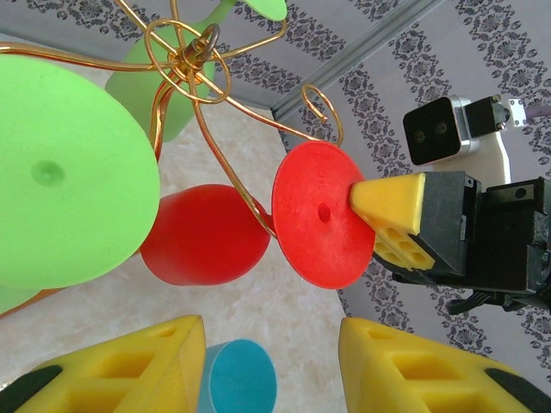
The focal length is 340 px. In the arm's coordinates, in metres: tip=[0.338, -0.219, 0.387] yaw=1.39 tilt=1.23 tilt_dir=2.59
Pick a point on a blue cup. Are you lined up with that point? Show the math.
Blue cup: at (239, 380)
Spot straight below the gripper: left of the image
Offset right in the image ≈ 0.187 m
Offset up in the image ≈ 0.031 m
Image right, in the arm's axes = (cos(yaw), sin(yaw)) = (cos(1.39), sin(1.39)) = (0.180, 0.984)
Image up, in the arm's axes = (-sin(yaw), cos(yaw)) = (-0.984, 0.180)
Move = offset right × image right + offset up × image up = 0.187 × (0.180, 0.984) + 0.031 × (-0.984, 0.180) = (0.003, 0.190) m
Target = tip + move = (0.338, -0.219) + (0.003, 0.190) = (0.341, -0.029) m
Distance to move = √(0.003² + 0.190²) = 0.190 m
Lined up (within 0.02 m)? 0.190 ≥ 0.02, so no
